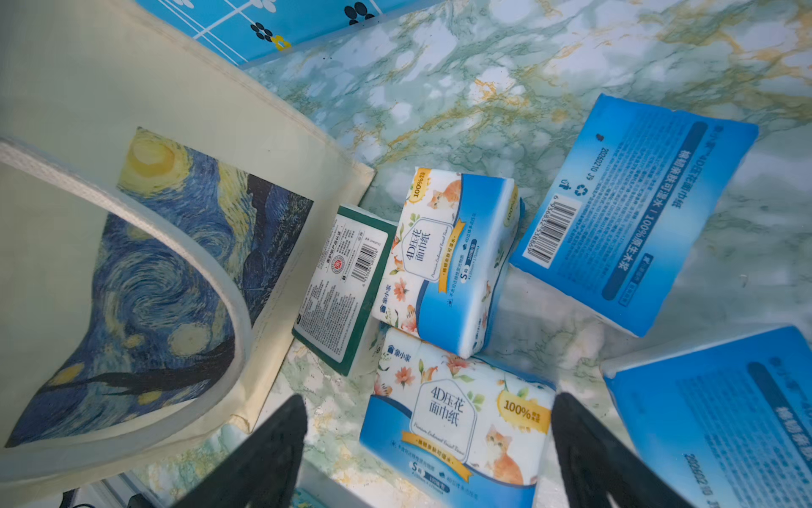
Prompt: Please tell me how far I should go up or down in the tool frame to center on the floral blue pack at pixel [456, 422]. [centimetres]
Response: 10 cm down

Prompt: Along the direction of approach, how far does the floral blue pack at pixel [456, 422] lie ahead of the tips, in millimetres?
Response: 64 mm

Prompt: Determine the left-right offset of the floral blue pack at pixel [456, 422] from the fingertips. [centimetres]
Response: 2 cm to the right

